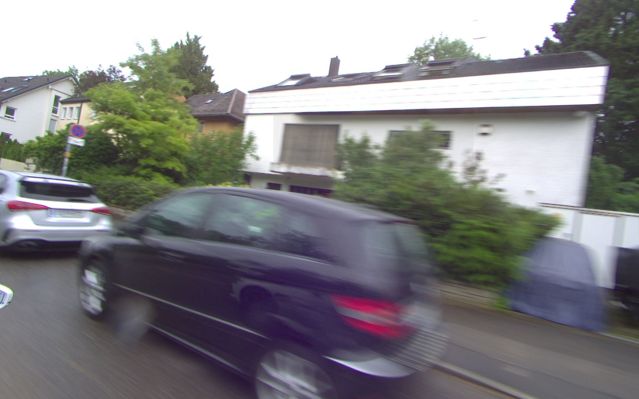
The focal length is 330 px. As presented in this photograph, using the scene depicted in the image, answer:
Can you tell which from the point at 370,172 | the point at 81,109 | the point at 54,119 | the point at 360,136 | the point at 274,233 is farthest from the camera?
the point at 54,119

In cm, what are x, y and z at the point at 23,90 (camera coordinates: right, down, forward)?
(-3351, -1278, 3698)

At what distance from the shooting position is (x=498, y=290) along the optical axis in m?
5.88

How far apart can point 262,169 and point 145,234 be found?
41.4 ft

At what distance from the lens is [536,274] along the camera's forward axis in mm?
5865

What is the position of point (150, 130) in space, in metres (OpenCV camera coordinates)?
(-7.02, -3.11, 13.55)

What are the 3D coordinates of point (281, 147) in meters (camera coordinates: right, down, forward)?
(-1.81, -2.71, 15.17)

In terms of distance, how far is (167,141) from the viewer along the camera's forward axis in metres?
13.7

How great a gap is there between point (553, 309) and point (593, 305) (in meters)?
0.55

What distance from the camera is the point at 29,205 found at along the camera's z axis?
537 centimetres

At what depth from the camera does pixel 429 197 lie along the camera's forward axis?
6.51 m

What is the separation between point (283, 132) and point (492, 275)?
11.4 m

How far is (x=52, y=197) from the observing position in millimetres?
5651

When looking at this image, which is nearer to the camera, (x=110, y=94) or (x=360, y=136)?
(x=360, y=136)

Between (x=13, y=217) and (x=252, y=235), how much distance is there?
13.3 feet

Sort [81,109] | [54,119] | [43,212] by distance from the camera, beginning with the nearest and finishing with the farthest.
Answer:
[43,212] < [81,109] < [54,119]

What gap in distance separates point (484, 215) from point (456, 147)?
643 centimetres

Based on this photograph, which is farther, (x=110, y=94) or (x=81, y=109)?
(x=81, y=109)

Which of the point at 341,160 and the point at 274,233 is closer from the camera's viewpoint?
the point at 274,233

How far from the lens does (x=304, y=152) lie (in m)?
15.2

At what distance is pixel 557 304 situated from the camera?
5.59 metres

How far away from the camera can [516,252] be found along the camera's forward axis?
5.82 metres

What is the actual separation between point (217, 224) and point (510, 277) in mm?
5443
